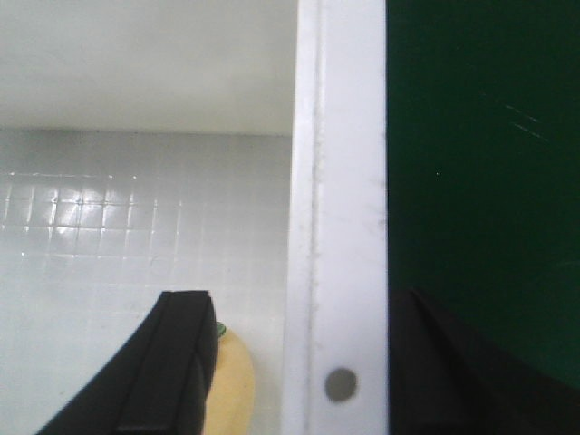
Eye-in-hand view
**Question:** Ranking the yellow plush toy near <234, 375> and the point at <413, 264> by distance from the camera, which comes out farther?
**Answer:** The point at <413, 264>.

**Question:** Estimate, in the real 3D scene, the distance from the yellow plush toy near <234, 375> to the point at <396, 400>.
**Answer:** 18.0 centimeters.

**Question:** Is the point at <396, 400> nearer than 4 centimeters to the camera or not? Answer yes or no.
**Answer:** No.

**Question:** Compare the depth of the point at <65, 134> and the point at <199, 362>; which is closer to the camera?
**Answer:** The point at <199, 362>.

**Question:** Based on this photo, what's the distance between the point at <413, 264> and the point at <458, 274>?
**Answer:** 3.3 centimeters.

